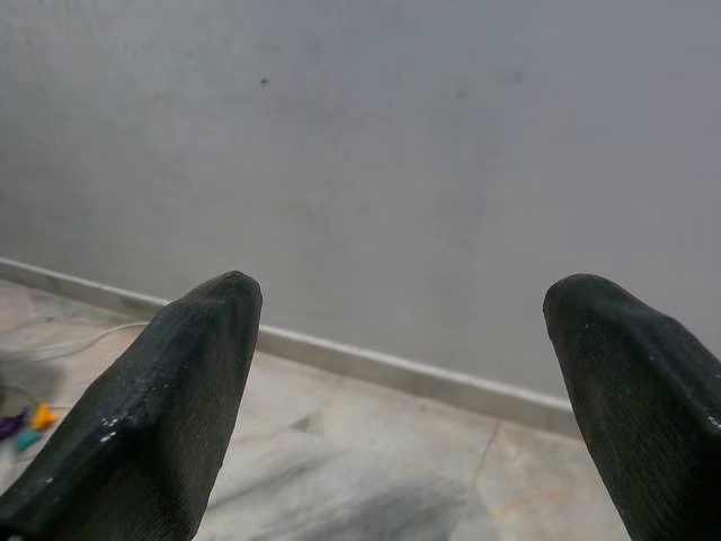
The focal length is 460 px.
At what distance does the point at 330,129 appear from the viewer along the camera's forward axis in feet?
2.583

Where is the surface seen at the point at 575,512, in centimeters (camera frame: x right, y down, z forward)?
(37.2, 43.0, 79.1)

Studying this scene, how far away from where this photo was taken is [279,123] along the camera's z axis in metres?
0.807

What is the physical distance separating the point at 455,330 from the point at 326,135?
0.439m

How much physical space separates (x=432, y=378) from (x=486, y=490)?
0.764 feet

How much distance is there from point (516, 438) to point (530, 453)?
0.121 ft

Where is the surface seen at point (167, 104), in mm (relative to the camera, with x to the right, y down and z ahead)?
(-371, -308, 852)

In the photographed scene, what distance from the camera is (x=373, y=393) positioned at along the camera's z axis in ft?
3.310

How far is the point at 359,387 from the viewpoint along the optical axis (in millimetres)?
1028

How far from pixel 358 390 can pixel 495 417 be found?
0.297 meters

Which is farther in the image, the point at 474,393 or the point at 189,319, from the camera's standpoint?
the point at 474,393

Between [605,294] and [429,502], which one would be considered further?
[429,502]

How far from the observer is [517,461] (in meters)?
0.867

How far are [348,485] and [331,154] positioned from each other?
609 mm

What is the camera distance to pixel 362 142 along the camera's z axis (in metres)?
0.782

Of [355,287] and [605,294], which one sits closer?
[605,294]

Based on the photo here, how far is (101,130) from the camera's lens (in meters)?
0.926

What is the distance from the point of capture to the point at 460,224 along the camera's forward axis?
0.787m

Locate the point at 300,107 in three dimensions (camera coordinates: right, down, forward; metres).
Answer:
(-0.110, -0.277, 0.787)

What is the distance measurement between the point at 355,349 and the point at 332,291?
157 millimetres

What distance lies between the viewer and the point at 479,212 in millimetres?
768
